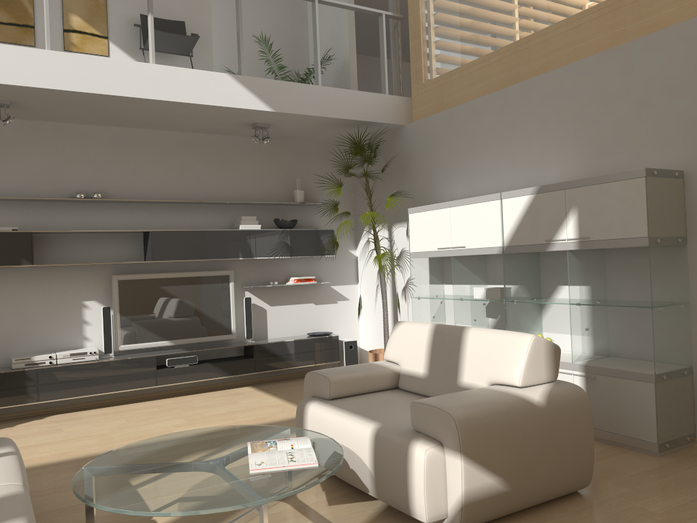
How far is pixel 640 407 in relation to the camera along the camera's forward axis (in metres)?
3.75

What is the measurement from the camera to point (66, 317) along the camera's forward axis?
18.6 feet

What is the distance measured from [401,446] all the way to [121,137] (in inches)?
178

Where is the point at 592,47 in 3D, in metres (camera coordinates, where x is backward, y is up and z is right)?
(-4.53, 1.61, 1.83)

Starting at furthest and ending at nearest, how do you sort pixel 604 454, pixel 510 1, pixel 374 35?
1. pixel 374 35
2. pixel 510 1
3. pixel 604 454

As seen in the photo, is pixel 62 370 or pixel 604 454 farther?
pixel 62 370

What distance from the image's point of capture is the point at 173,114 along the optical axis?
18.2 feet

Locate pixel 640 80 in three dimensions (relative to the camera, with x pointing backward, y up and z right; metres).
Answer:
(-4.10, 1.23, 1.98)

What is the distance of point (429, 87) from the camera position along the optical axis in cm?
619

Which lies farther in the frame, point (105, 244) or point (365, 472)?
point (105, 244)

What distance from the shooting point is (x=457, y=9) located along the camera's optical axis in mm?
5793

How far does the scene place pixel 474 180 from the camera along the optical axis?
5523mm

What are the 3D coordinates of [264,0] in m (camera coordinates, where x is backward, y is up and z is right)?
(-8.00, 3.46, -1.11)

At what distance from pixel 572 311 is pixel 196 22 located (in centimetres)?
482

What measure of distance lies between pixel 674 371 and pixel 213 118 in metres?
4.39

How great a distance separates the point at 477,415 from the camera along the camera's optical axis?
274 centimetres

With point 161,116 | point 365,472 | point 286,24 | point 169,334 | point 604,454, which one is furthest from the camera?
point 286,24

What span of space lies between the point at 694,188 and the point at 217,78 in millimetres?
3862

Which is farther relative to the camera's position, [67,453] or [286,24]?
[286,24]

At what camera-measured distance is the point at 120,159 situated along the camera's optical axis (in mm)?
5965

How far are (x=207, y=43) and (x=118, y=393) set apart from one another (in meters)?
3.73

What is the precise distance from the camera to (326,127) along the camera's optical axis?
6337 millimetres

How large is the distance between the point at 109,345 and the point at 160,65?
2.63m
